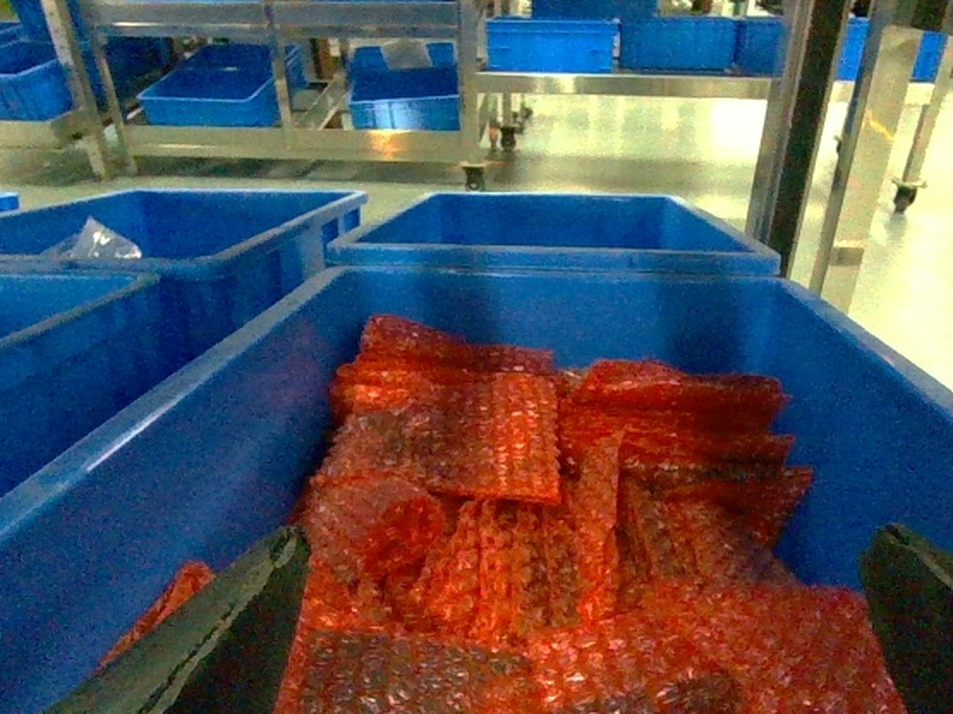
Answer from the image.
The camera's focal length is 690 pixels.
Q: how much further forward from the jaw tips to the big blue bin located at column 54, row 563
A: Still 7.9 cm.
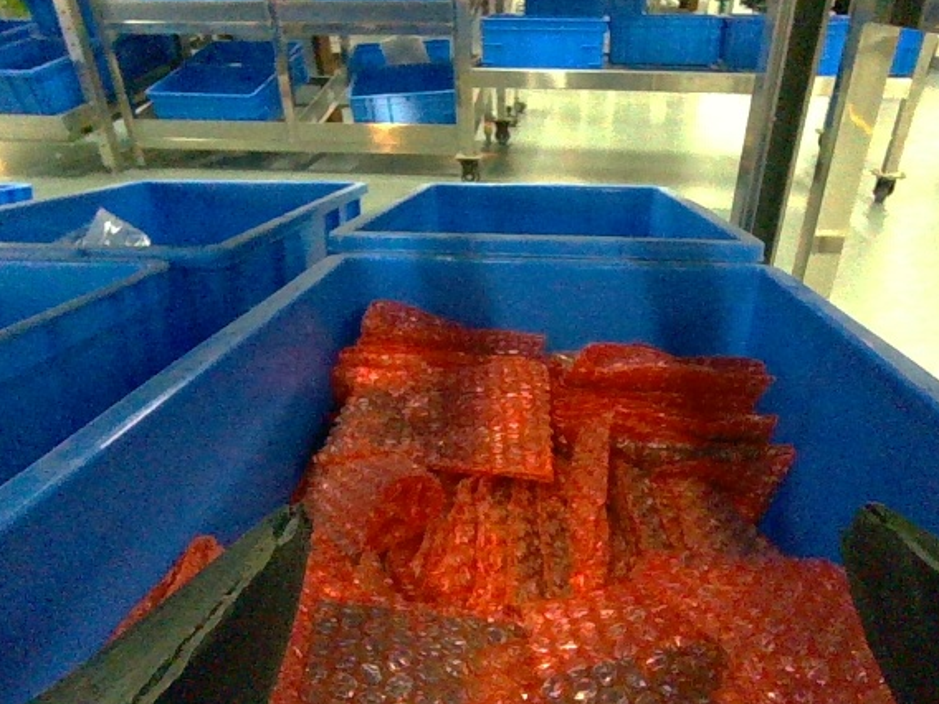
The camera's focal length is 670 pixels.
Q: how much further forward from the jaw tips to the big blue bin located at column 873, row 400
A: Still 21.0 cm.
